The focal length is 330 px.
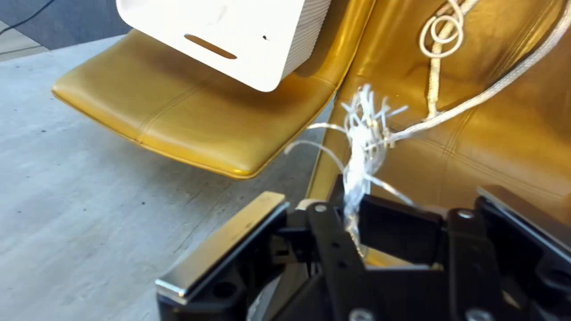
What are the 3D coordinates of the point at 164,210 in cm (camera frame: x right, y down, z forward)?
(-20.8, 8.7, 56.7)

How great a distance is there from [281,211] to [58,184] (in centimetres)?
54.0

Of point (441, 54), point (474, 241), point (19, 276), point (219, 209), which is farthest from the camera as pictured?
point (219, 209)

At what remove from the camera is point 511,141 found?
521mm

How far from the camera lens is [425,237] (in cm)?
13.2

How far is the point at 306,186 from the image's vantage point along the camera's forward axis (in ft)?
2.415

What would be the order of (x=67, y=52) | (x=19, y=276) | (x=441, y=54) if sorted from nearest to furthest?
(x=19, y=276), (x=441, y=54), (x=67, y=52)

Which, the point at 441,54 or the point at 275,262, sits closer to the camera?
the point at 275,262

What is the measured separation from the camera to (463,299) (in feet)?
0.243

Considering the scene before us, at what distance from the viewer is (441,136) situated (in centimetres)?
54.9

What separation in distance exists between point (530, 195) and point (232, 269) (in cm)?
58.0

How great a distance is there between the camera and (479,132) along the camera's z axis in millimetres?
533

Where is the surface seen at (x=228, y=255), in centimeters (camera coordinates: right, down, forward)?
(-1.7, 3.0, 10.1)

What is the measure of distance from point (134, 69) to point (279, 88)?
0.238 metres

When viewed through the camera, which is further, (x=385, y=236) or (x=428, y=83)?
(x=428, y=83)

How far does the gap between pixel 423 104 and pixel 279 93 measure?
241mm

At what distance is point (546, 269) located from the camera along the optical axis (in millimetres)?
99

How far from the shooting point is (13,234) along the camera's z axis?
1.476ft

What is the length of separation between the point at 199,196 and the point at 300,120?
0.832ft

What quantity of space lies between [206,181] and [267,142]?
247mm

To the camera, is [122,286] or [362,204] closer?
[362,204]

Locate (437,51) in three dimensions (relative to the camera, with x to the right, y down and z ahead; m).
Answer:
(0.236, -0.167, 0.505)

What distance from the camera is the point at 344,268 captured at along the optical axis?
0.088 meters
